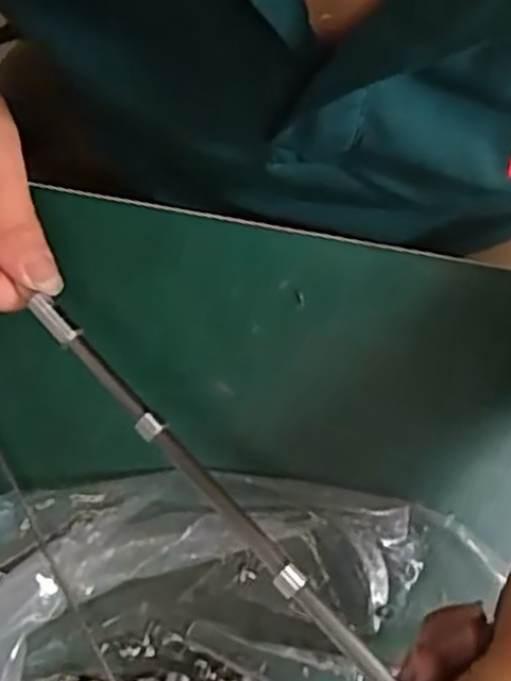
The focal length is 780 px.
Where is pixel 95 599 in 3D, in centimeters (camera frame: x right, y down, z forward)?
(-7.3, 11.7, 35.7)

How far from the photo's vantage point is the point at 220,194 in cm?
36.7

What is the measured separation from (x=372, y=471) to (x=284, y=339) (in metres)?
0.076

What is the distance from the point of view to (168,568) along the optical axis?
14.20 inches

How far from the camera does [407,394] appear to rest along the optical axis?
1.275 feet

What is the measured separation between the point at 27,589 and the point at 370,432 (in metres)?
0.175

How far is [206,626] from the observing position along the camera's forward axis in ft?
1.175

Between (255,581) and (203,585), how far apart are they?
25 millimetres

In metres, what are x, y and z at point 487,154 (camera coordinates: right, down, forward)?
(0.075, -0.061, 0.254)

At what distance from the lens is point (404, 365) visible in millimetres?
389

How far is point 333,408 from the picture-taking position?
1.272ft

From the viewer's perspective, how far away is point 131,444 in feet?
1.228

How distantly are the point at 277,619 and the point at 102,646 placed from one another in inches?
3.16

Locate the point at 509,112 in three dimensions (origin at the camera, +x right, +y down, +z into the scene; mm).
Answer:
(77, -70, 240)

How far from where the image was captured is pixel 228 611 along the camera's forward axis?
0.362 m

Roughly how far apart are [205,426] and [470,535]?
0.133 meters

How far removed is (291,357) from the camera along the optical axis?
0.388m
